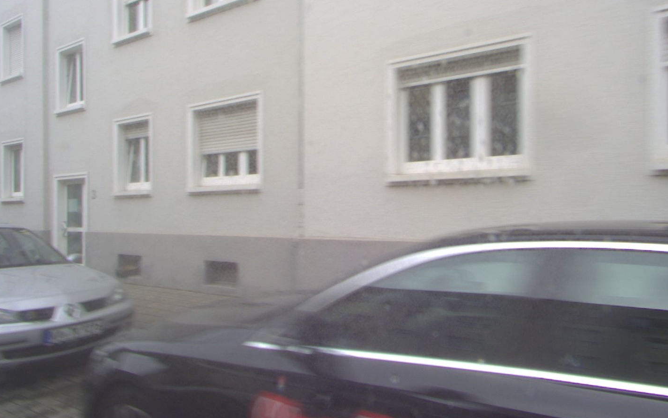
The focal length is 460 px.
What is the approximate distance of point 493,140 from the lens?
561 centimetres

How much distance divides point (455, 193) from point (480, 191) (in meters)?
0.30

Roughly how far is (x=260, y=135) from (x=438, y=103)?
3130mm

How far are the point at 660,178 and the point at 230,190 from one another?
6.14 meters

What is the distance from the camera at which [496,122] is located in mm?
5567

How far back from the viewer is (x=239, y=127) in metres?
8.24

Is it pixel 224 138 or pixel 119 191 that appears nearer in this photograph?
pixel 224 138

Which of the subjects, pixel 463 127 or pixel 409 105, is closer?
pixel 409 105

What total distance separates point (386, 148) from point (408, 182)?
1.90ft

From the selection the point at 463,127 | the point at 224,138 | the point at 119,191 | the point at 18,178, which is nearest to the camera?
the point at 224,138

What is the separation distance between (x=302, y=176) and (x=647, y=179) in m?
4.41

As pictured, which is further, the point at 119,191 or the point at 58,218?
the point at 58,218

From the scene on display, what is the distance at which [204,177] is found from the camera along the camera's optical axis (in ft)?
29.0

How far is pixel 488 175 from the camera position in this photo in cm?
536

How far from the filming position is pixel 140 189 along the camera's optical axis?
9550mm

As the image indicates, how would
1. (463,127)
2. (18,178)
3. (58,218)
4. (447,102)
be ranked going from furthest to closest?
(463,127) → (18,178) → (58,218) → (447,102)

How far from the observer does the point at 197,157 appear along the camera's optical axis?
345 inches

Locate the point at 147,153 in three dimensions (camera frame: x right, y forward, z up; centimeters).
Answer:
(-391, 984, 111)

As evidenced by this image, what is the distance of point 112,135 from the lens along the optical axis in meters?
10.1

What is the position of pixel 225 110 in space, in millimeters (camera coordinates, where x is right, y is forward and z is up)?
(-1961, 8451, 1694)

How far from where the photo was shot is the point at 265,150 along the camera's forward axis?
25.2 ft

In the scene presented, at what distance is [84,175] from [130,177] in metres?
1.64

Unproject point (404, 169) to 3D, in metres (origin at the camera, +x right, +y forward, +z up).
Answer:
(0.96, 6.26, 0.51)
